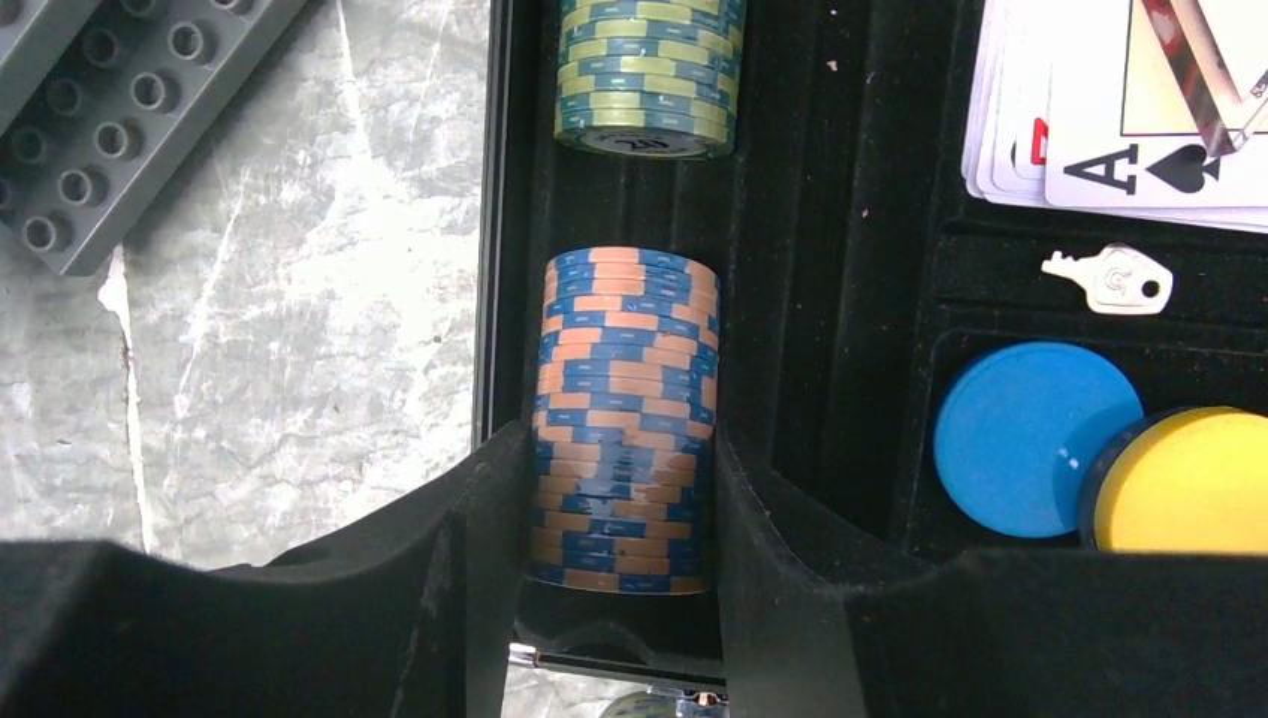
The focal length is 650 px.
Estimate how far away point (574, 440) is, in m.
0.12
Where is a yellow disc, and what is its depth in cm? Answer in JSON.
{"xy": [1182, 501], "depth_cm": 14.7}
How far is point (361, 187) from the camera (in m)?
0.18
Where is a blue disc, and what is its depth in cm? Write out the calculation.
Pixel: (1041, 404)
Opposite edges: (977, 520), (1079, 347)
Size in the image = sqrt((1079 - 977)^2 + (520 - 347)^2) = 201 px
Actual size: about 4.8 cm
Distance from the camera = focal length * actual size / size in the image = 650 * 4.8 / 201 = 15.5 cm
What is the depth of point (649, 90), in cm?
12.5
